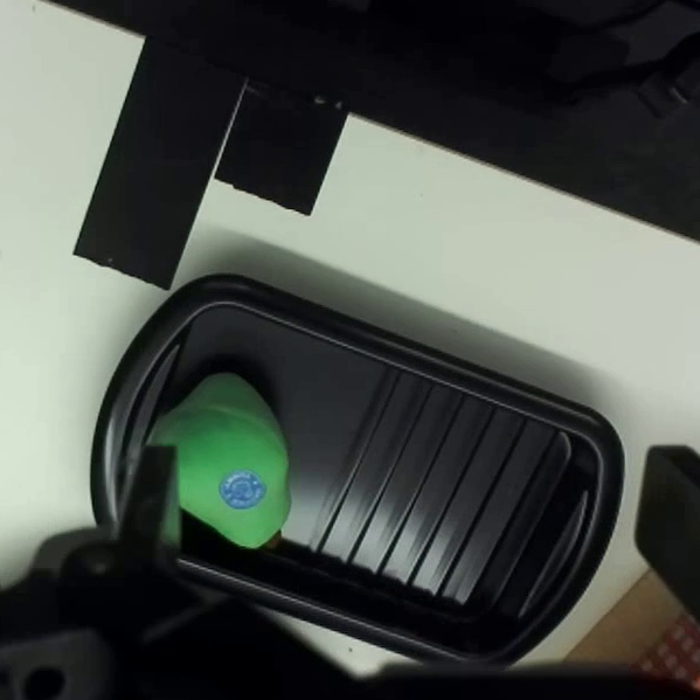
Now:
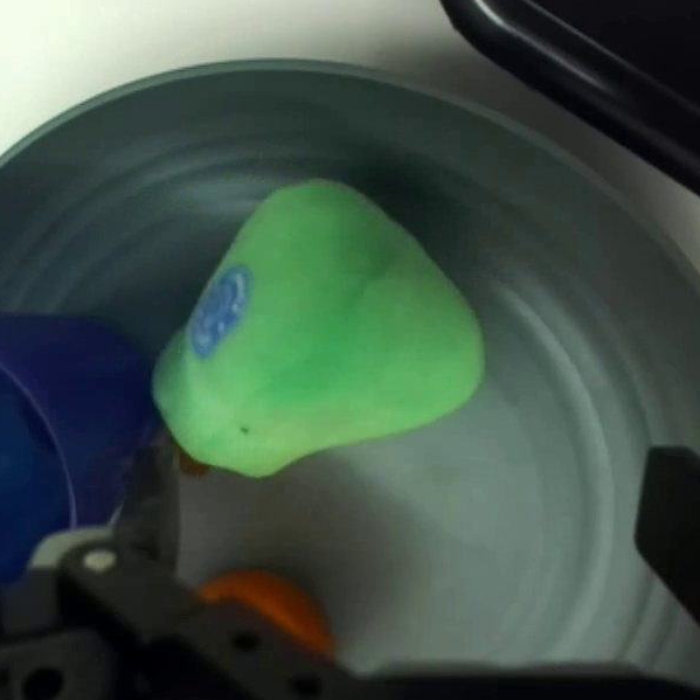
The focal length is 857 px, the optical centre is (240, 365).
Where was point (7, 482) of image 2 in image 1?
out of view
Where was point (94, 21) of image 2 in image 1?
out of view
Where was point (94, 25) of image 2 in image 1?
out of view
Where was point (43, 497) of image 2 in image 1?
out of view
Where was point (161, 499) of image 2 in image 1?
on the gripper
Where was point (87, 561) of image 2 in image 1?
on the gripper
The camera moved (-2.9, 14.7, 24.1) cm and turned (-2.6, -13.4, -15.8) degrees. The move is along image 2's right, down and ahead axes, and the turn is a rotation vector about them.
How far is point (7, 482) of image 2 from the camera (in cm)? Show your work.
In image 1: out of view, so can't triangulate
Estimated depth ≈ 26.7 cm
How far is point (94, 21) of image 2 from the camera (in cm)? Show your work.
In image 1: out of view, so can't triangulate
Estimated depth ≈ 25.1 cm
